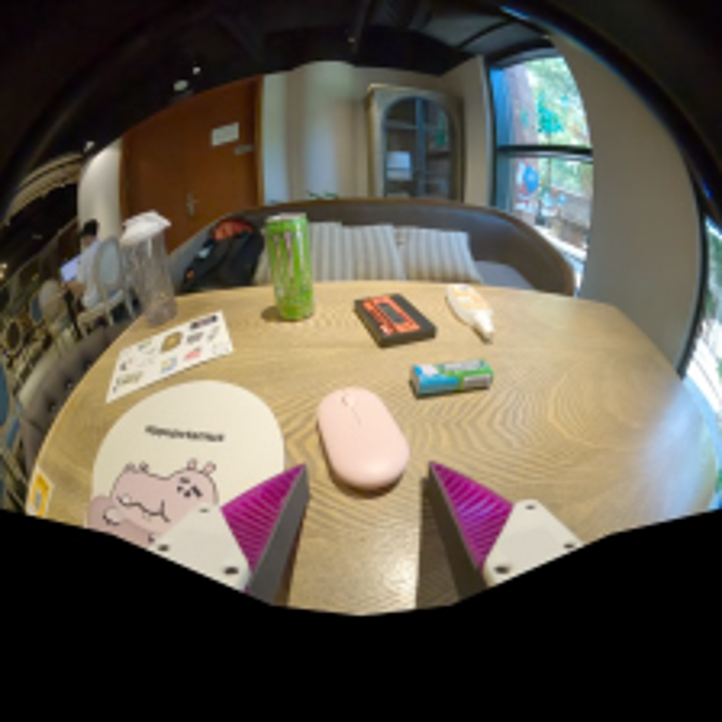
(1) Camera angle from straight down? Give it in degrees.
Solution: 53
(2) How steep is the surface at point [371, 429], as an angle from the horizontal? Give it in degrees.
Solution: 4
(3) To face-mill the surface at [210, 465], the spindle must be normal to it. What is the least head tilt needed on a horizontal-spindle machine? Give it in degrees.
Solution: 90
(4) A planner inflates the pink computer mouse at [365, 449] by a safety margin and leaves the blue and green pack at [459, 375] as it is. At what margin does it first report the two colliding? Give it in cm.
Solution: 3.8
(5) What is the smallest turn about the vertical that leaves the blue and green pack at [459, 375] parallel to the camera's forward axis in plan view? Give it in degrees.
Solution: 88
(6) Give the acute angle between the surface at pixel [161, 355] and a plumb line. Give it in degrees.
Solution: 89
